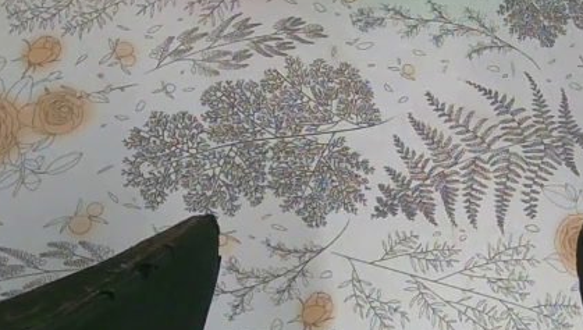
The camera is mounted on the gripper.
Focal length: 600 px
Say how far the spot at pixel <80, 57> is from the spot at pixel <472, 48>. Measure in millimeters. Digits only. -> 244
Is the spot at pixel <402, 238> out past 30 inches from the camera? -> No.
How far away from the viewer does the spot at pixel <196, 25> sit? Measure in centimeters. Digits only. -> 38.6
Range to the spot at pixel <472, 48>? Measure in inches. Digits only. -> 15.2
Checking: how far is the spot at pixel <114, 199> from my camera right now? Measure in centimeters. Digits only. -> 36.1
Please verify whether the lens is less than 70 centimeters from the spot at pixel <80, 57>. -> Yes.
